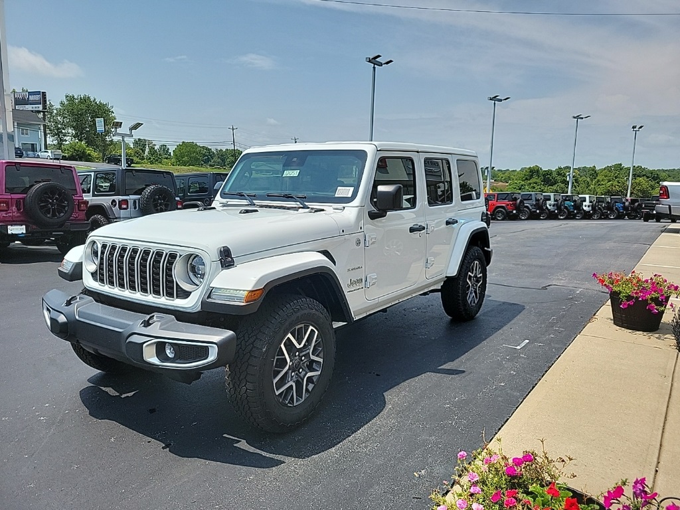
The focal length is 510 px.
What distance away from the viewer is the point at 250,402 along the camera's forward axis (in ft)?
9.91

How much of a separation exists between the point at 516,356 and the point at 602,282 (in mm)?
1708

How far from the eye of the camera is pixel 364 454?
3.08 metres

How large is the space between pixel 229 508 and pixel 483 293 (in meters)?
4.37

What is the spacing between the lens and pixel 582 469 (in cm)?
286

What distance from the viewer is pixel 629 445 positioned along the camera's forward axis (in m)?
3.12

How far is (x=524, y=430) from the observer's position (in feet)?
10.8

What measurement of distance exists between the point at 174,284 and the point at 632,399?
11.0 ft

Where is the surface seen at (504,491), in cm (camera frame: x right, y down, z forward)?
(68, 98, 213)

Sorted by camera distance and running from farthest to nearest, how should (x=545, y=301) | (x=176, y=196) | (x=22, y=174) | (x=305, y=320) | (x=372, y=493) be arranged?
(x=176, y=196) → (x=22, y=174) → (x=545, y=301) → (x=305, y=320) → (x=372, y=493)

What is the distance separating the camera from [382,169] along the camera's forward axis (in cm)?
435

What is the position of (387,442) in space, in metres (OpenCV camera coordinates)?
(0.30, 1.17, 3.21)

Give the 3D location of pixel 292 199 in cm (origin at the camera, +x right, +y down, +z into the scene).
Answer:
(-40, -46, 427)

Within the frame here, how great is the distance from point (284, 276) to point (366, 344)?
2186mm

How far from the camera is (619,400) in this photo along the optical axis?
3762mm

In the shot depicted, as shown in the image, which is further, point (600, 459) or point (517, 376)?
point (517, 376)

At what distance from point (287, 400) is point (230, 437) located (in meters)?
0.43

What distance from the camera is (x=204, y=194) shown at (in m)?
15.1

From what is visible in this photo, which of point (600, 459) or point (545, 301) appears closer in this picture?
point (600, 459)

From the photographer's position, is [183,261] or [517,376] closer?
[183,261]

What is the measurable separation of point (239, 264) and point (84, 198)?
10.4m

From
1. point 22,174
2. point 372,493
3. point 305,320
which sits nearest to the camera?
point 372,493

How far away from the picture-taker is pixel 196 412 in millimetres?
3600
